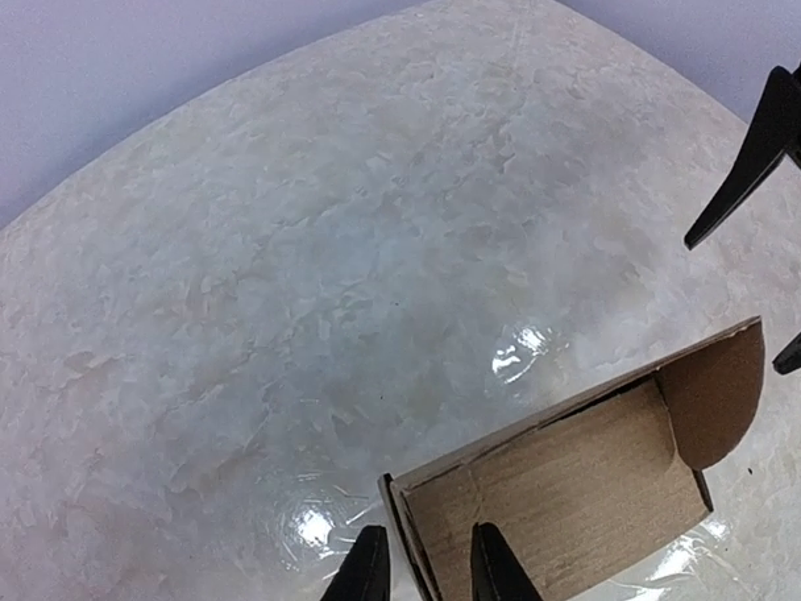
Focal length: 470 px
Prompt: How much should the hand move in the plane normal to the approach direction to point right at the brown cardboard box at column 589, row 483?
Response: right: 0.055 m, down: 0.027 m

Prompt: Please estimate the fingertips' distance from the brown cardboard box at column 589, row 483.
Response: about 0.073 m

